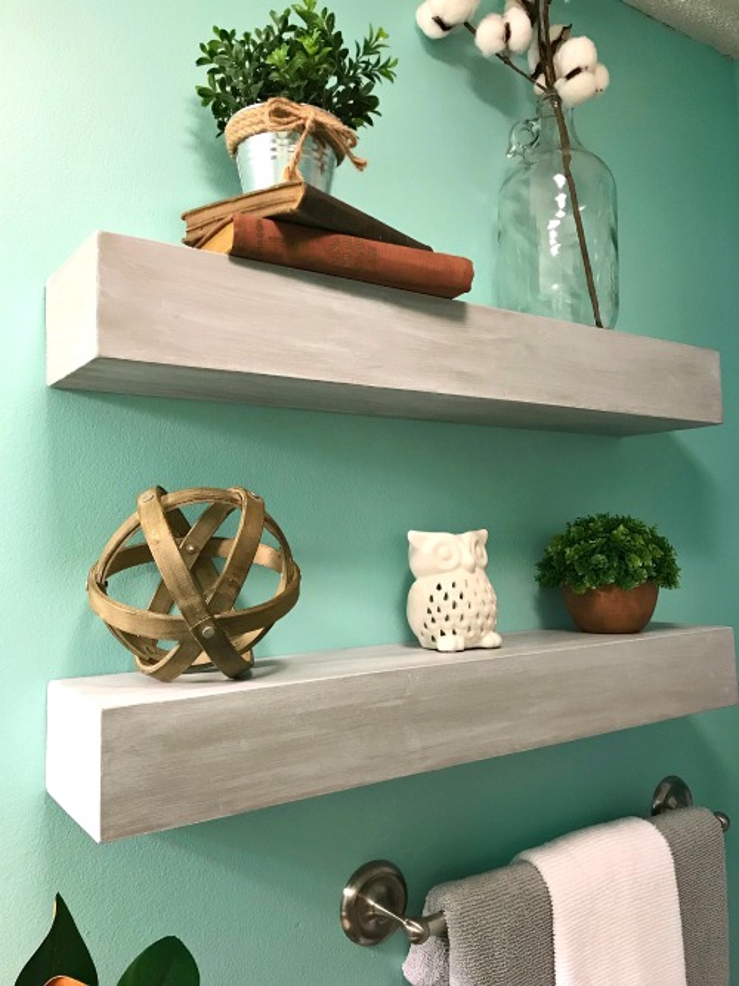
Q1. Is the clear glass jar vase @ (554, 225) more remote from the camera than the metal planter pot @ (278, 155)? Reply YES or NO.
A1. YES.

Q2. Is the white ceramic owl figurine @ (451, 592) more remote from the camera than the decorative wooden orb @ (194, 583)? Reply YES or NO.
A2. YES.

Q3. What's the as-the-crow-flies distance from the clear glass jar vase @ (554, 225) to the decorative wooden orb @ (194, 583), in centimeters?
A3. It's about 59.4 centimeters.

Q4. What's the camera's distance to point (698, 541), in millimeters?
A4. Roughly 1585 millimeters.

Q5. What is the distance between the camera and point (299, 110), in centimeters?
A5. About 107.1 centimeters from the camera.

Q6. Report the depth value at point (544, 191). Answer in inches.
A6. It's roughly 53.1 inches from the lens.

